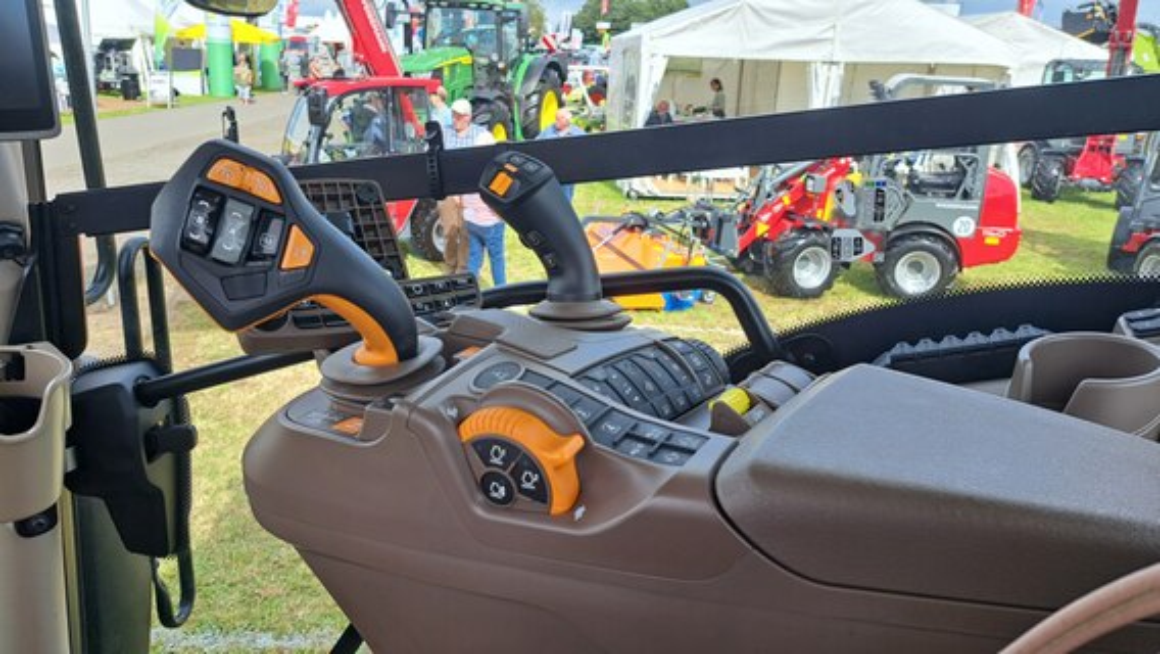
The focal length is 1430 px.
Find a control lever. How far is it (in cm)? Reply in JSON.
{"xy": [278, 260], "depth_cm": 94.5}
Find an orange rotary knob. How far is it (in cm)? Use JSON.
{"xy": [523, 458], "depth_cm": 93.3}
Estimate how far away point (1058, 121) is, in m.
0.984
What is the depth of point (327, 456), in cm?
95.2
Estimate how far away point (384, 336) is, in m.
0.960
